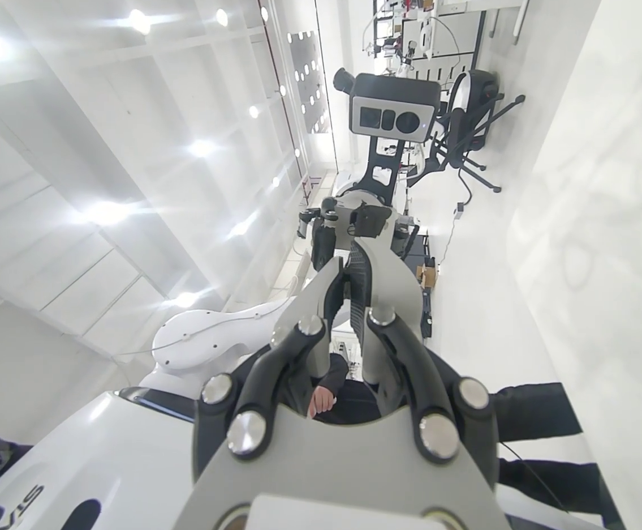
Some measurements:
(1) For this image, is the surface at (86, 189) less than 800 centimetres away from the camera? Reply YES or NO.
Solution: YES.
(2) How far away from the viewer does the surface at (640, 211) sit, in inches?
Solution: 6.6 inches.
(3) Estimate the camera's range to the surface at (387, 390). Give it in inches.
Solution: 3.2 inches.
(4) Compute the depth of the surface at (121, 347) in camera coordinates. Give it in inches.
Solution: 146.5 inches.
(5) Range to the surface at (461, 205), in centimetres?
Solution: 293.0 centimetres.
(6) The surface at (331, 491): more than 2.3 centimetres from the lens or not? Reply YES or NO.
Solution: YES.
